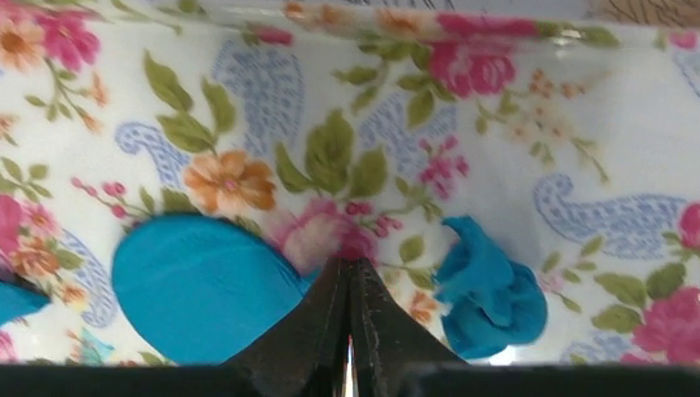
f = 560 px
How far away does the disc at <484, 290> sit from the point where this was shot (cm)?
Roughly 12.8 centimeters
What is the depth value of the point at <215, 126> (cm)?
Roughly 14.0 centimeters
For the point at <207, 360> and the point at <403, 51>, which is farther from the camera?
The point at <207, 360>
camera to the point at <29, 193> distance pls
Measure in cm.
Roughly 16.4 centimeters
